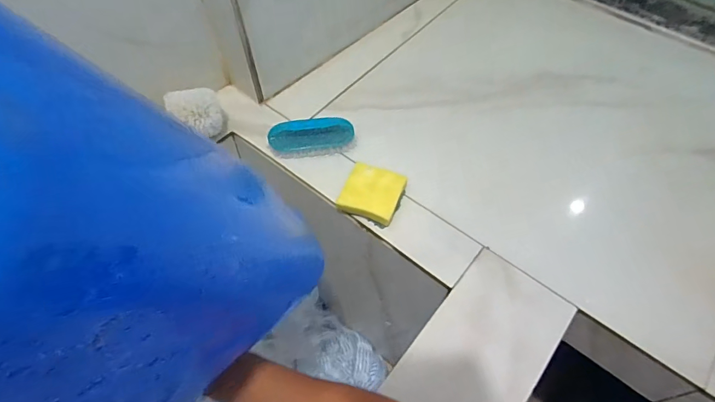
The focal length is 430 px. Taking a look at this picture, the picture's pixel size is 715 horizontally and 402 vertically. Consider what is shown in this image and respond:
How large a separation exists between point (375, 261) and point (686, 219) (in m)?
0.431

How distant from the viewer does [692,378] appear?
0.465m

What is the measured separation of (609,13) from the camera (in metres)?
0.803

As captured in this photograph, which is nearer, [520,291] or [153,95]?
[520,291]

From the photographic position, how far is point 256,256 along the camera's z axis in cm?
37.6

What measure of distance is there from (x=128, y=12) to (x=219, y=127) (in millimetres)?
178

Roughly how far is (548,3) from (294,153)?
23.62 inches

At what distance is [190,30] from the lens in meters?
0.604

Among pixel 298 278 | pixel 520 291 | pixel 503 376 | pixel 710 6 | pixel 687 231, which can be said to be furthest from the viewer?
pixel 710 6

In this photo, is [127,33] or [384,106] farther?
[384,106]

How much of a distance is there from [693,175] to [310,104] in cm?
57.4

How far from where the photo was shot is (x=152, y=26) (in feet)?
1.858

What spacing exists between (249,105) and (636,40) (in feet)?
2.269

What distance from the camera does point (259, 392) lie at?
414 millimetres

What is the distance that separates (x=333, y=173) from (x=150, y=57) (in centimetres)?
28.6

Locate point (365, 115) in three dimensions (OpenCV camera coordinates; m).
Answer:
(0.014, -0.132, 0.667)

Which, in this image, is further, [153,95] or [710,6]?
[710,6]

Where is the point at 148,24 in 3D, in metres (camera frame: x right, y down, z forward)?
(-0.267, -0.226, 0.561)

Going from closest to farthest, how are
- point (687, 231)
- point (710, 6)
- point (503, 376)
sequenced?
point (503, 376)
point (687, 231)
point (710, 6)

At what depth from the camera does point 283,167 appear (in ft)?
2.045

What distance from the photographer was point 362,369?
2.710 feet

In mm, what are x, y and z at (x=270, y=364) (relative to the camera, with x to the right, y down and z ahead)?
(-85, 160, 429)

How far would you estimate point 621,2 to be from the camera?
0.810 meters
